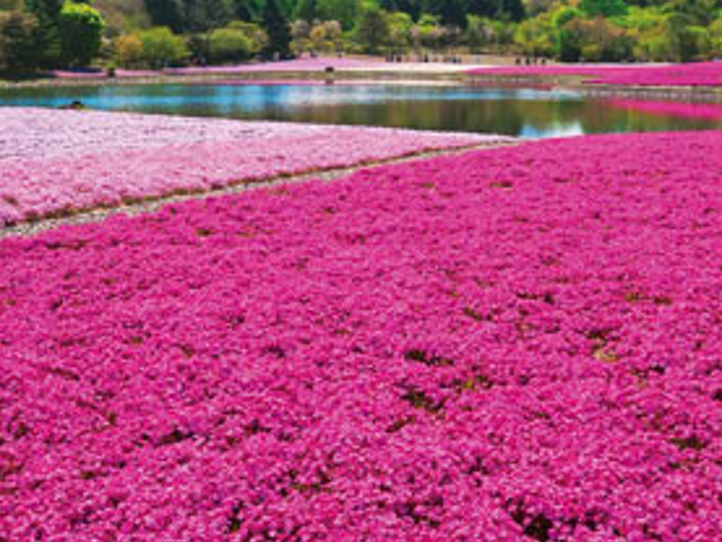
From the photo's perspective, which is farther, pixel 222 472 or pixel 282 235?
pixel 282 235

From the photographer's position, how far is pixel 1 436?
5806 millimetres

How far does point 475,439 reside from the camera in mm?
6253

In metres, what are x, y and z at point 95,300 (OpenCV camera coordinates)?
(-3.18, 0.38, 9.00)

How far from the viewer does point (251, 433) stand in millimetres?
6196

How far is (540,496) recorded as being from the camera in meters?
5.59

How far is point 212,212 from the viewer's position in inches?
545

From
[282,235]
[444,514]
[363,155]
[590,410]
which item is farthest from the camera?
[363,155]

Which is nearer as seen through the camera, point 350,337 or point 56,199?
point 350,337

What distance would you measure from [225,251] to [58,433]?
551 centimetres

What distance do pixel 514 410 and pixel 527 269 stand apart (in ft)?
13.9

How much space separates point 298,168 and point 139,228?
754 cm

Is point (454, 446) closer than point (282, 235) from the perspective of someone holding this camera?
Yes

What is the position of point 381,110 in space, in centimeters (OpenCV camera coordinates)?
(112, -1006, 4915)

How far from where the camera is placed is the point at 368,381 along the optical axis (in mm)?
7126

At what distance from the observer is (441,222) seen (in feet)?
43.8

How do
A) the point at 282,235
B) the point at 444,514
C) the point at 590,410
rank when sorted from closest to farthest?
1. the point at 444,514
2. the point at 590,410
3. the point at 282,235

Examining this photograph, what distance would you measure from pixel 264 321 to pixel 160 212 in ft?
20.6

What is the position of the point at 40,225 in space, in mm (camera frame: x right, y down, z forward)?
(-5723, -774, 13165)

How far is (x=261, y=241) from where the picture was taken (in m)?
12.0

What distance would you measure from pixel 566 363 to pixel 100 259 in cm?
629

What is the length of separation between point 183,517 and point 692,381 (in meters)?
4.61

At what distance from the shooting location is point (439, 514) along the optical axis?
536 centimetres
